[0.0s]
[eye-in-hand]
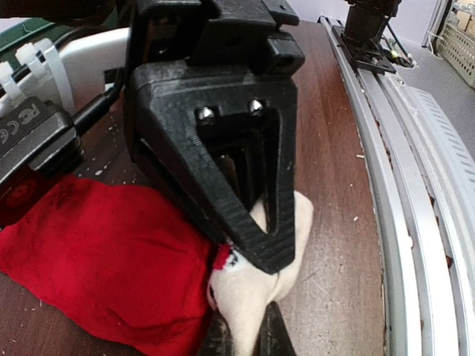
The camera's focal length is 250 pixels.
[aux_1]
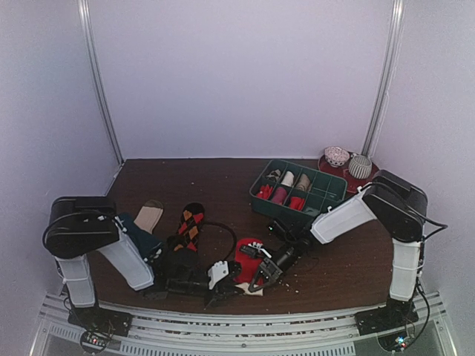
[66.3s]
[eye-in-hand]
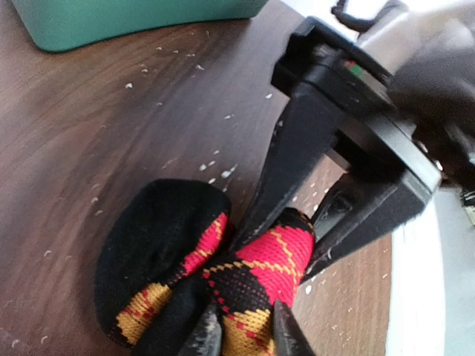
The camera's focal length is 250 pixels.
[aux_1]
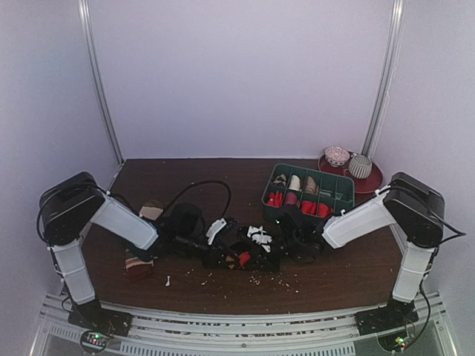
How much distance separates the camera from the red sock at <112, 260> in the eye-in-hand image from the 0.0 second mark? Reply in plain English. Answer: Depth: 10.7 centimetres.
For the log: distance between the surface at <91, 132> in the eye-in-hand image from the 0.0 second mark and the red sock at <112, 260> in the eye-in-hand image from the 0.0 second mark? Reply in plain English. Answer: My estimate is 12.6 centimetres.
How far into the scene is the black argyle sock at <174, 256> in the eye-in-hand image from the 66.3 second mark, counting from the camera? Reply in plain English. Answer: Depth: 9.6 centimetres.
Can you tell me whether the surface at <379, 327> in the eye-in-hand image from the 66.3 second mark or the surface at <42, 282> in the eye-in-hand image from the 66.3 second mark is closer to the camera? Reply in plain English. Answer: The surface at <42, 282> in the eye-in-hand image from the 66.3 second mark, it seems.
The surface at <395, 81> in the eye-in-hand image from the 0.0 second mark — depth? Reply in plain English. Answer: 26.4 centimetres from the camera.
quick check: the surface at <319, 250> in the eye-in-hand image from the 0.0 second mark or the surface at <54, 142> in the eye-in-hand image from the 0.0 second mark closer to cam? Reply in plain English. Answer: The surface at <54, 142> in the eye-in-hand image from the 0.0 second mark is the nearer one.
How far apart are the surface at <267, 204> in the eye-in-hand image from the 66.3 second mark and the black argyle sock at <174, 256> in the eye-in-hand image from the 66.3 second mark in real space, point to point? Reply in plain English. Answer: My estimate is 4.3 centimetres.
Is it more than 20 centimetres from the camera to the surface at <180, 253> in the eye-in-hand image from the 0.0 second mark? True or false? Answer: False
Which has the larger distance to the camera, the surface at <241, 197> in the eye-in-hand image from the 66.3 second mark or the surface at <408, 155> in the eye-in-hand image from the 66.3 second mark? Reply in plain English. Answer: My answer is the surface at <241, 197> in the eye-in-hand image from the 66.3 second mark.
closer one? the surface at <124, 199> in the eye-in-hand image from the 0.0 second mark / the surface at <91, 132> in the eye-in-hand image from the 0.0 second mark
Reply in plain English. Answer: Should be the surface at <124, 199> in the eye-in-hand image from the 0.0 second mark.
